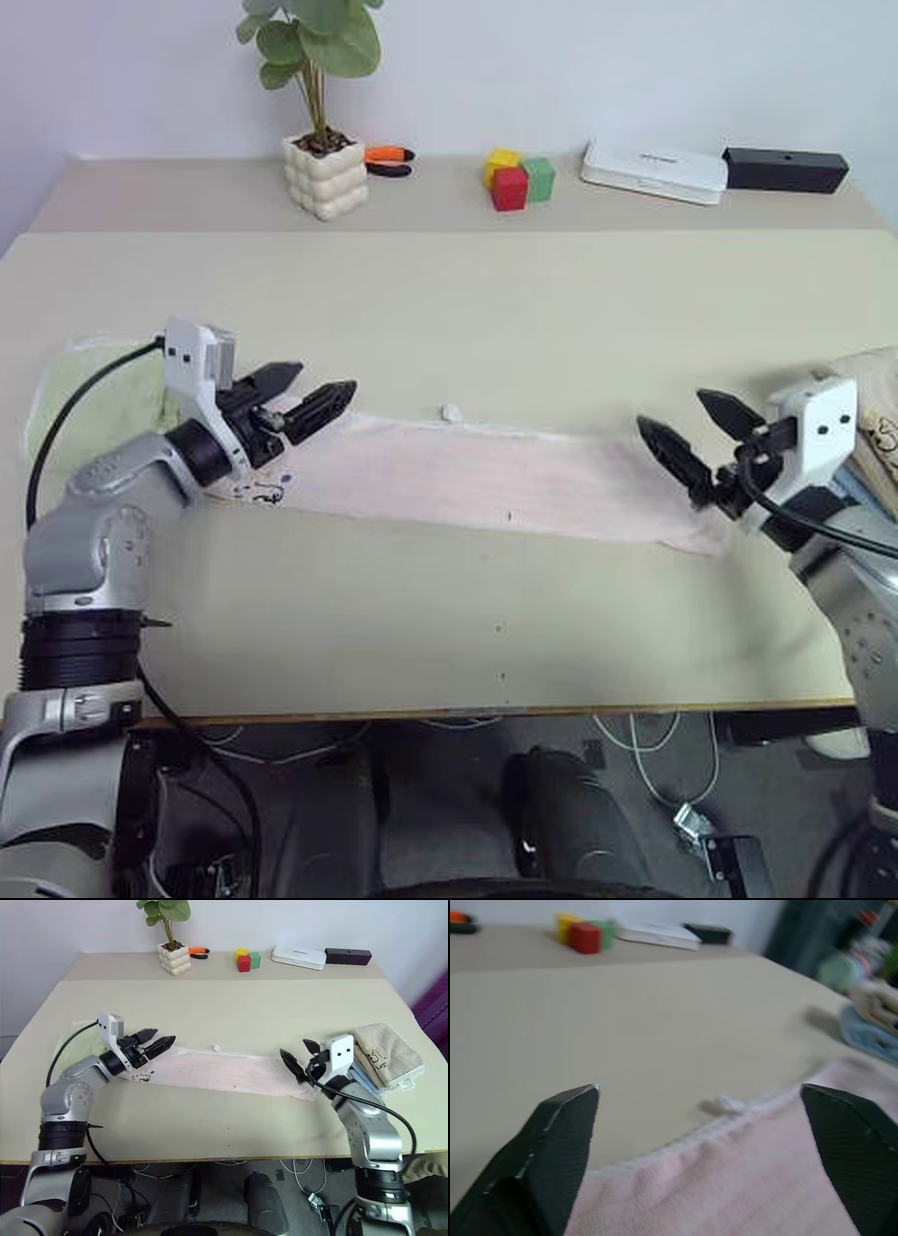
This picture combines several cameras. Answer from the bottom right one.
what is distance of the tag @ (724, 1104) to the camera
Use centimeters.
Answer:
24.4 centimeters
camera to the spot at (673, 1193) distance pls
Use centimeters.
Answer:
17.0 centimeters
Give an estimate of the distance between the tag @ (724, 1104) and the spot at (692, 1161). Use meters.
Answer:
0.069 meters
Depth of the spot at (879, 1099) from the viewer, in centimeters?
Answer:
31.7 centimeters
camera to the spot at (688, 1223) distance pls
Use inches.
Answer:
6.2 inches
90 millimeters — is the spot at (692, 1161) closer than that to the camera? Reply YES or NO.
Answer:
NO
